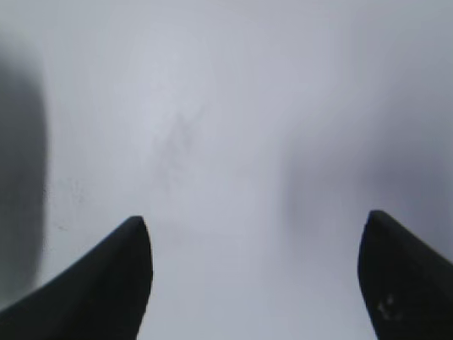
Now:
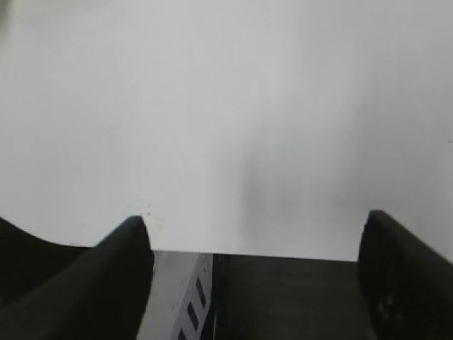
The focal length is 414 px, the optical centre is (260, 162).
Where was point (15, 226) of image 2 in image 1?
out of view
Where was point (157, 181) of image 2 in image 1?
out of view
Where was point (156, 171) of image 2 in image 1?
out of view
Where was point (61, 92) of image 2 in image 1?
out of view
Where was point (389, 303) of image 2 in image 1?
on the gripper
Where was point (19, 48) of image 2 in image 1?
out of view
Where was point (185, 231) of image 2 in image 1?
out of view
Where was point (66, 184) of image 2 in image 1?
out of view
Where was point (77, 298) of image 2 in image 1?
on the gripper
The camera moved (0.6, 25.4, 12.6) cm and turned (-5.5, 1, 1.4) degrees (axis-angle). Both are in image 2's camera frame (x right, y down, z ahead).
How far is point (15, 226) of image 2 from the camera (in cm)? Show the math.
In image 1: out of view, so can't triangulate
Depth ≈ 24.6 cm
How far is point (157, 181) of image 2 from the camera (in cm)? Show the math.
In image 1: out of view, so can't triangulate
Depth ≈ 23.2 cm
